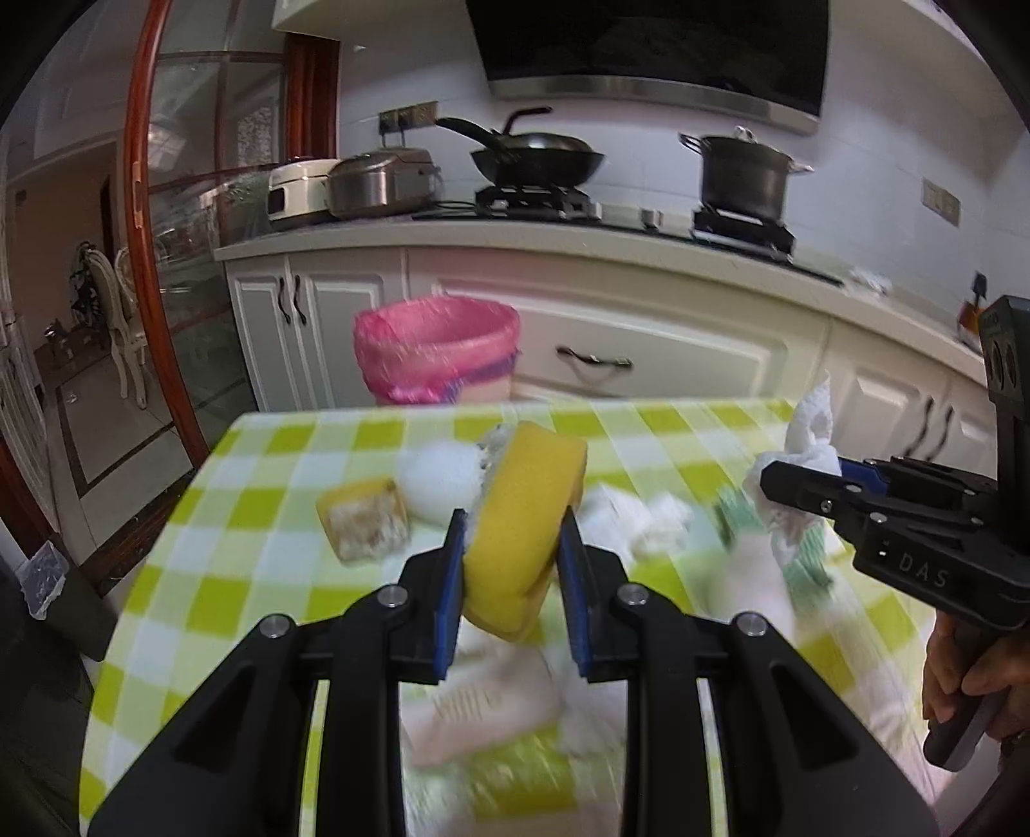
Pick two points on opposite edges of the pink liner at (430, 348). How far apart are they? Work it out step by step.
Real size ≈ 22.5 cm
Edge pixels: (355, 351), (518, 346)
Size in the image = sqrt((518 - 355)^2 + (351 - 346)^2) = 163 px
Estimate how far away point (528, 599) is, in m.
0.118
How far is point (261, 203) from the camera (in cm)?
113.9
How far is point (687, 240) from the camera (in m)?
0.522
